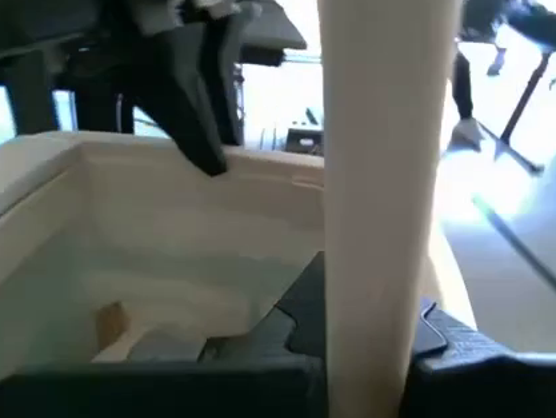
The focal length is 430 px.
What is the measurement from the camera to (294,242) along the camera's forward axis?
23.5cm

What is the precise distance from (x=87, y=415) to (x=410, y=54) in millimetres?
45

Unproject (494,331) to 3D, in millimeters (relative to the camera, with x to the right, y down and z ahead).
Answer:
(816, 462, 1582)

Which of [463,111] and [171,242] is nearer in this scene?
[171,242]

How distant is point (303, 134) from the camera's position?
2350mm

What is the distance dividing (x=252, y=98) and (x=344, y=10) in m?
2.746

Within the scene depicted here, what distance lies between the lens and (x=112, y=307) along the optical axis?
0.843ft

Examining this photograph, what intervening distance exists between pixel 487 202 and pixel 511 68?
176.3 cm

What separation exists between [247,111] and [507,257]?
5.283 feet

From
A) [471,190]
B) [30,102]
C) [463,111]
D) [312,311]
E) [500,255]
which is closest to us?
[312,311]

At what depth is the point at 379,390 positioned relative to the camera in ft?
0.206

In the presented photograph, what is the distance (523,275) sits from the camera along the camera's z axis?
1.853m

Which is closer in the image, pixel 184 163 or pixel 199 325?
pixel 184 163

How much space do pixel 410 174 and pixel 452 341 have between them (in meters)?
0.027

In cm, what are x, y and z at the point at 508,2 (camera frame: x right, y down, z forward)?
(118.9, -106.5, 210.6)

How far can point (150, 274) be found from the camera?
0.255 meters

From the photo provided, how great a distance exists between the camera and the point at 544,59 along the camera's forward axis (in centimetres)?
244.6

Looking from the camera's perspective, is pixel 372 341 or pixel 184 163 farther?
pixel 184 163

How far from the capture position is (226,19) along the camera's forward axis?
20.1 cm

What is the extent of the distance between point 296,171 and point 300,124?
2293 millimetres

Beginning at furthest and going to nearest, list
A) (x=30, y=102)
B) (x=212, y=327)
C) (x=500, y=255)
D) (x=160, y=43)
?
(x=500, y=255), (x=30, y=102), (x=212, y=327), (x=160, y=43)

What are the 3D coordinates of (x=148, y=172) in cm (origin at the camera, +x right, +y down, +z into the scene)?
(-6.7, -1.9, 22.9)

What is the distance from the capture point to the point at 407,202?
0.174ft
